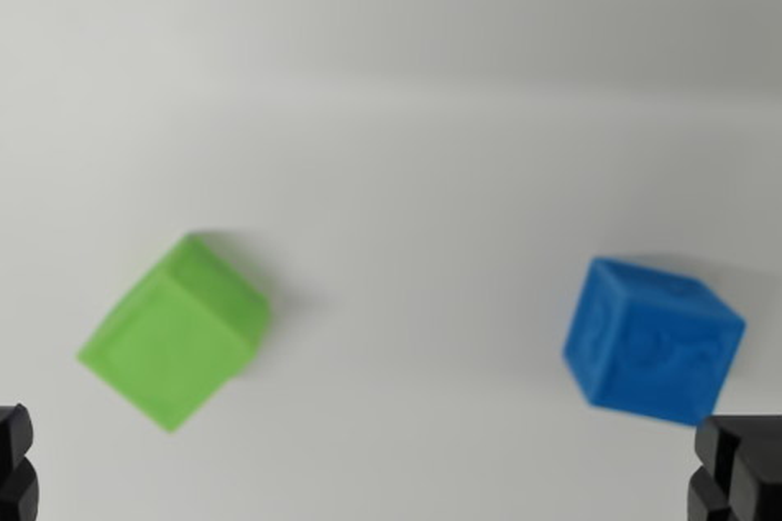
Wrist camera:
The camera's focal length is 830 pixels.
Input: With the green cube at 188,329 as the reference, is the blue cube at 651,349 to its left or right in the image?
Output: right
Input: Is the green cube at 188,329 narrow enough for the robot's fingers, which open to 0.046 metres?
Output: no
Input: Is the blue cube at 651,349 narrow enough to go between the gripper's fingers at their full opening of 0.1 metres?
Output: yes
